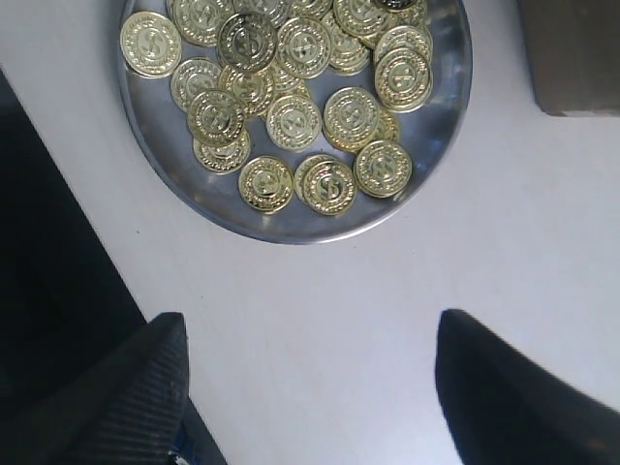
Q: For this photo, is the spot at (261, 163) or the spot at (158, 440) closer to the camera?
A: the spot at (158, 440)
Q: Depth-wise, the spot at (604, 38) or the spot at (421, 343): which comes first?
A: the spot at (604, 38)
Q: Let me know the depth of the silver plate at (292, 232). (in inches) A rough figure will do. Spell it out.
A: twelve inches
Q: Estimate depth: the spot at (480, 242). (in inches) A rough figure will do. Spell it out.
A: twelve inches
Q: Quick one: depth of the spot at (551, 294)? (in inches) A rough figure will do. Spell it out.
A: thirteen inches
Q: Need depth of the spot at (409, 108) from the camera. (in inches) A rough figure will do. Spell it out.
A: twelve inches
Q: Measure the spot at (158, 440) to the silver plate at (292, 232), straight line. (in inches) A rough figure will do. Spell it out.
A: eight inches
